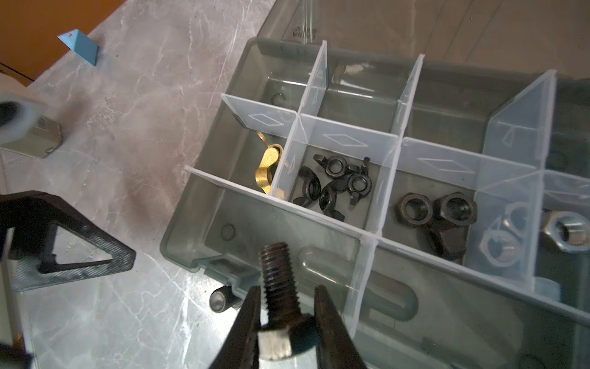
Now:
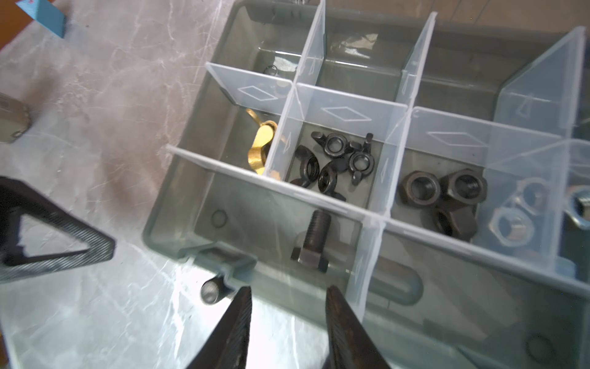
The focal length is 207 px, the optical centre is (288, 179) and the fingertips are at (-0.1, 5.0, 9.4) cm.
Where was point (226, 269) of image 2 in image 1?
[234, 280]
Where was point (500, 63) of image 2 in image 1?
[487, 95]
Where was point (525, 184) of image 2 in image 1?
[513, 208]
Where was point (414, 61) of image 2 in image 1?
[406, 94]
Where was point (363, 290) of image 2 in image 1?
[357, 303]
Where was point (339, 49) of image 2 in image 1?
[340, 79]
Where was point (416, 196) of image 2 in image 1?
[410, 216]
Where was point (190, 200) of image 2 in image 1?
[202, 214]
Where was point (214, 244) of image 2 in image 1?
[223, 256]
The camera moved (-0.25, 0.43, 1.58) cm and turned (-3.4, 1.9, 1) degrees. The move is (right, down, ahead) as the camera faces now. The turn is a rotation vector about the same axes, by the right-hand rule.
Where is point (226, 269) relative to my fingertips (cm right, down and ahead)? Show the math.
In image 1: (234, 280)
Lens distortion: small
Without the rotation = (234, 280) rotated by (3.4, -1.9, -1) degrees = (230, 267)
Shift in x = 230 - 226 = 4 px, too small to triangulate
Depth by eye ≈ 13.5 cm
Right of the camera ≈ -4.0 cm
Down from the camera ≈ 5.5 cm
From the fingertips = (right, down, depth) - fingertips = (-4.0, 5.5, 13.5) - (-0.1, 5.0, 9.4) = (-3.9, 0.5, 4.1) cm
Between the fingers? no
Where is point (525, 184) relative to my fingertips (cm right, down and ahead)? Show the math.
In image 1: (513, 208)
Lens distortion: small
Without the rotation = (513, 208) rotated by (3.4, -1.9, -1) degrees = (498, 191)
Shift in x = 498 - 525 = -27 px
Pixels from centre = 498 - 288 = 210 px
Depth = (focal length × move right - pixels from centre × move ahead) / shift = (207 × (-0.25) - 210 × 1.58) / (-27) = (-51.75 - 331.8) / (-27) = -383.55 / (-27) = 14.2 cm
Right of the camera = (x - centre x) × depth / focal length = (525 - 288) × 14.2 / 207 = 16.3 cm
Down from the camera = (y - centre y) × depth / focal length = (184 - 179) × 14.2 / 207 = 0.3 cm
From the fingertips = (right, down, depth) - fingertips = (16.3, 0.3, 14.2) - (-0.1, 5.0, 9.4) = (16.4, -4.7, 4.8) cm
Between the fingers? no
